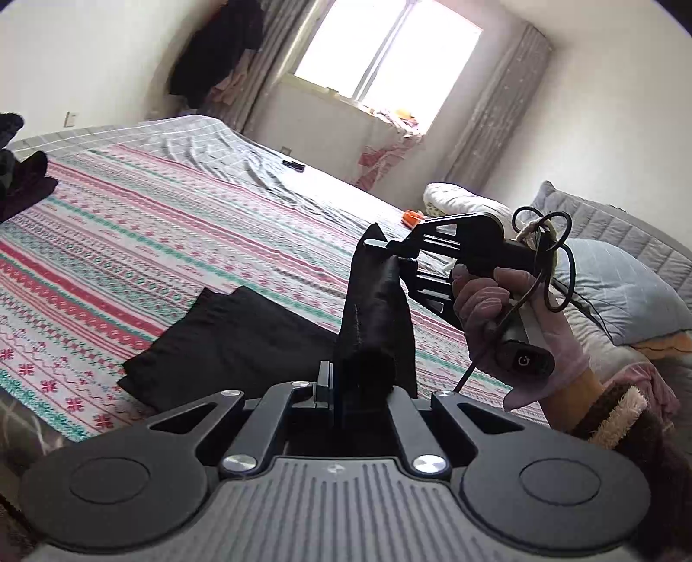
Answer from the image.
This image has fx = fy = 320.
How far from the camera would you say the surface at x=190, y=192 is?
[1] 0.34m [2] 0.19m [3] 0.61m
3
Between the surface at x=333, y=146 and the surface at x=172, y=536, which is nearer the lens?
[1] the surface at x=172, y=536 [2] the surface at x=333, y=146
1
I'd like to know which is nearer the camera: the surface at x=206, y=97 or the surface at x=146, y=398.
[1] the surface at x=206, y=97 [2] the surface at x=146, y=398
2
